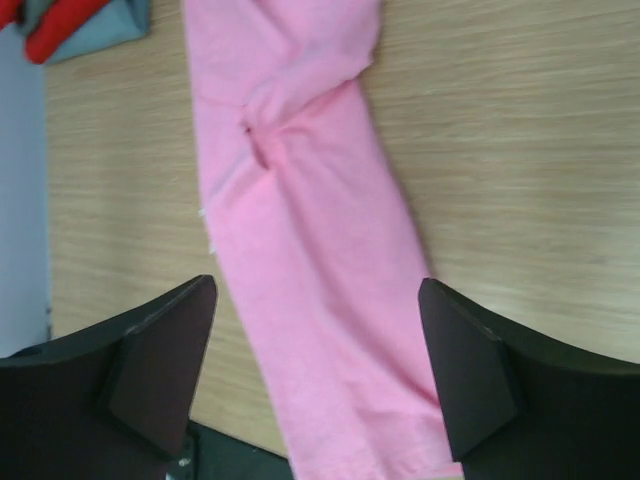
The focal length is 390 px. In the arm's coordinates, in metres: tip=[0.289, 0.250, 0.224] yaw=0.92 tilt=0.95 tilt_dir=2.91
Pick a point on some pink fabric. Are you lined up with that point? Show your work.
Pink fabric: at (312, 234)
Where the gripper would land if lowered vertically: (441, 252)
Offset right in the picture: about -0.123 m
Offset up in the picture: about 0.013 m
Picture right, in the arm's axes = (cos(yaw), sin(yaw)) = (cos(0.92), sin(0.92)) = (0.606, 0.796)
Picture up, in the arm's axes = (-sin(yaw), cos(yaw)) = (-0.796, 0.606)
Move = offset right * picture right + offset up * picture up = -0.123 * (0.606, 0.796) + 0.013 * (-0.796, 0.606) = (-0.085, -0.090) m
Target = tip + move = (0.289, 0.250) + (-0.085, -0.090) = (0.204, 0.160) m
Length of the move = sqrt((-0.085)^2 + (-0.090)^2) = 0.124 m
Lined up (within 0.02 m)? 0.124 >= 0.02, so no
